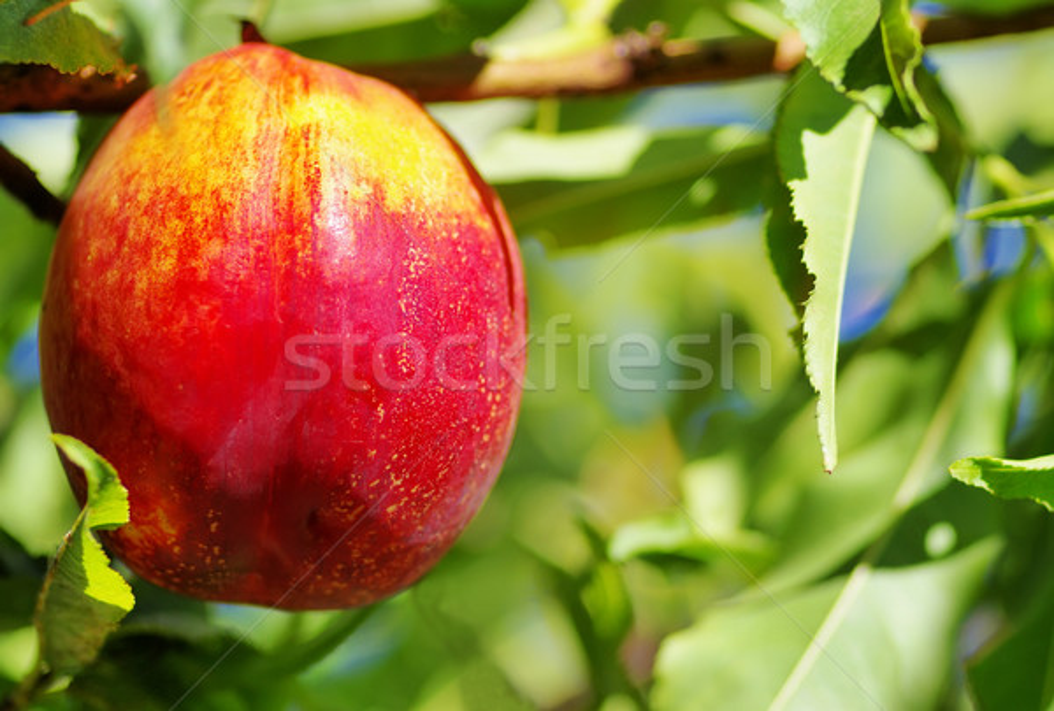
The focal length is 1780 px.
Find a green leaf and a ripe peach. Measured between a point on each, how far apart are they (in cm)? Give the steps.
Green leaf: pixel (826, 218), depth ≈ 24.0 cm
Ripe peach: pixel (283, 334), depth ≈ 22.0 cm
Gap across the image ≈ 7.2 cm
Depth gap = 24.0 - 22.0 = 2.0 cm
Distance = √(gap across the image² + depth gap²) = √(7.2² + 2.0²) = 7.5 cm
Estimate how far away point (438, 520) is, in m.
0.240
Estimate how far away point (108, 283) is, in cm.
22.4
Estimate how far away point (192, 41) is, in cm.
28.3
